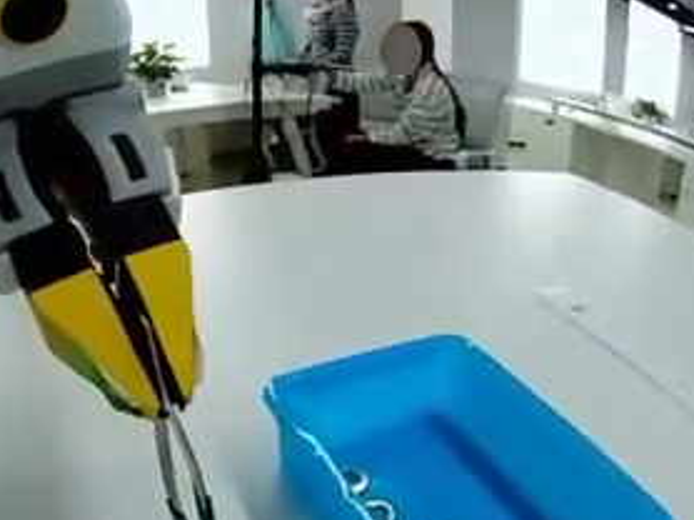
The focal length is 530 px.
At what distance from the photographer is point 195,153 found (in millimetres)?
2818

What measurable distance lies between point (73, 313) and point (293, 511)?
154 mm

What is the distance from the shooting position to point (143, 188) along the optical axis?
16.6 centimetres

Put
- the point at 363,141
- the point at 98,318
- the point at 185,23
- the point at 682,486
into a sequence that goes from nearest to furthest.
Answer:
1. the point at 98,318
2. the point at 682,486
3. the point at 363,141
4. the point at 185,23

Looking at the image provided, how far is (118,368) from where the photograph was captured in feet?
0.426

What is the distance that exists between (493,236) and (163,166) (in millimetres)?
514

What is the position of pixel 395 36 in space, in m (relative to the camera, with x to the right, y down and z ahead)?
(0.224, -0.957, 2.095)

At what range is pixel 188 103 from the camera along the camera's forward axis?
7.367ft

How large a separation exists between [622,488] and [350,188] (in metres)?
0.638

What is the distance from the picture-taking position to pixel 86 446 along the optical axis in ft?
0.853

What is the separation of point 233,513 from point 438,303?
271mm

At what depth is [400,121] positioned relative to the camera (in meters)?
2.173

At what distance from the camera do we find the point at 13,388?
30.6 cm

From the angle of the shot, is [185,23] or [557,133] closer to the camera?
[557,133]

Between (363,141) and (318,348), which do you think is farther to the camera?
(363,141)

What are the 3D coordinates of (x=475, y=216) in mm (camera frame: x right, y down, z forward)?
(173, -65, 704)

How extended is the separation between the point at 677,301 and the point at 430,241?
0.974 ft

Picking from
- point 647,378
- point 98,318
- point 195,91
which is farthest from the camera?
point 195,91

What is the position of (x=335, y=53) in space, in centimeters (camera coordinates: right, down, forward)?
(-2.1, -82.0, 197.6)

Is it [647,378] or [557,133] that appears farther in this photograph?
[557,133]

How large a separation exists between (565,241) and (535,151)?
2.725 m

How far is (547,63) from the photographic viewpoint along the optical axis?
4.459m

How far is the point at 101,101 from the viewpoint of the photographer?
181 millimetres
